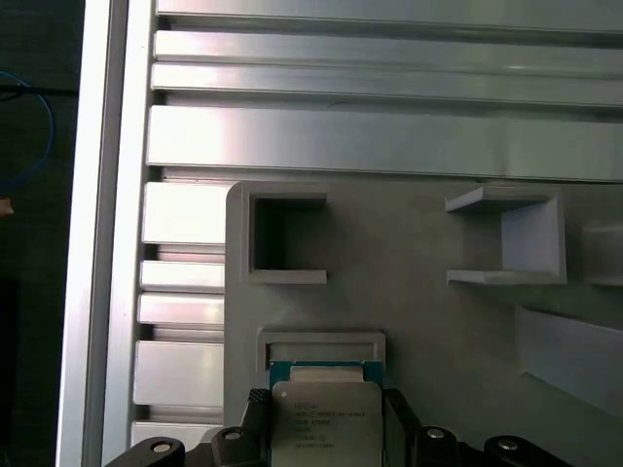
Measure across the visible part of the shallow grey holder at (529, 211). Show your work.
Physical size ≈ 3.8 cm
Edges: (505, 186), (506, 284)
Size in pixels = √((506 − 505)² + (284 − 186)²) = 98 px
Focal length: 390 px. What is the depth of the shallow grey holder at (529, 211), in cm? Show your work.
Depth = focal length × physical size ÷ size in pixels = 390 × 3.8 ÷ 98 = 15.1 cm
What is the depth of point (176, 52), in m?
0.20
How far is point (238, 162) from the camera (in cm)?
19.3
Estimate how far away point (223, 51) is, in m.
0.20
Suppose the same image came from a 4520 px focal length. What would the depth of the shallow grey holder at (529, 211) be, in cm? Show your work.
Depth = focal length × physical size ÷ size in pixels = 4520 × 3.8 ÷ 98 = 175.3 cm
